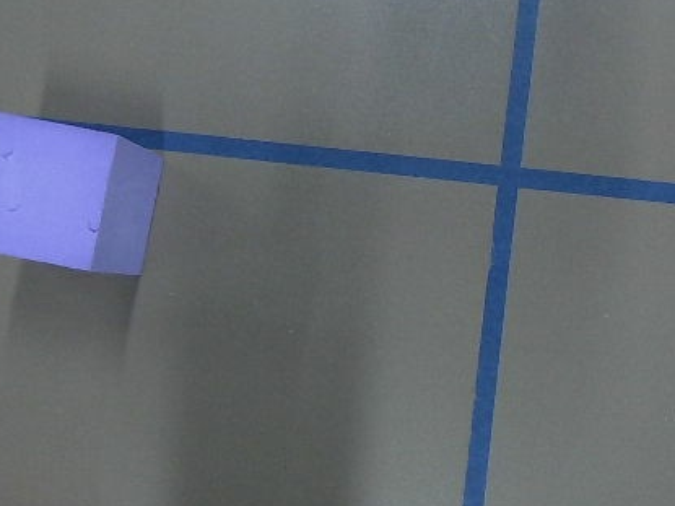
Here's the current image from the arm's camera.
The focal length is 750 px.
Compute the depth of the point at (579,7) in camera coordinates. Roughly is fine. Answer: I'd say 37 cm.
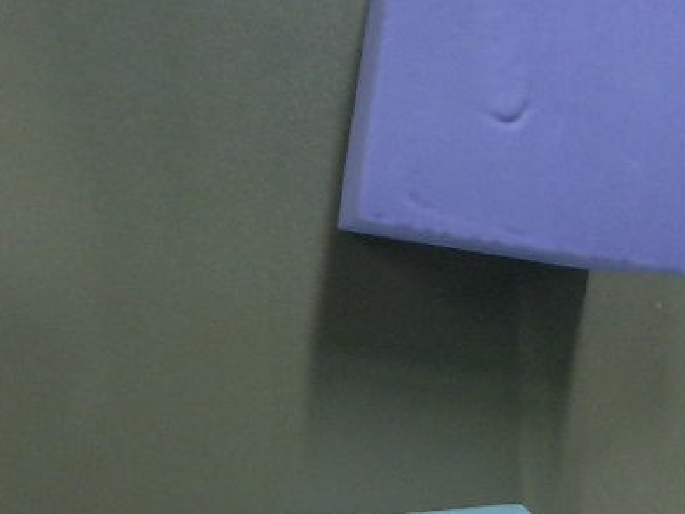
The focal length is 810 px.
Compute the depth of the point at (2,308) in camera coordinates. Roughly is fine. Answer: I'd say 18 cm.
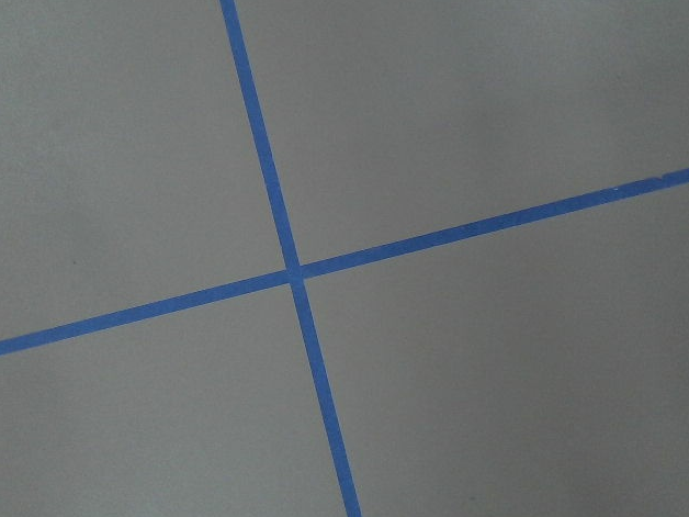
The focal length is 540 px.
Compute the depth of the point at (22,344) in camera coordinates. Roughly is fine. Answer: I'd say 39 cm.
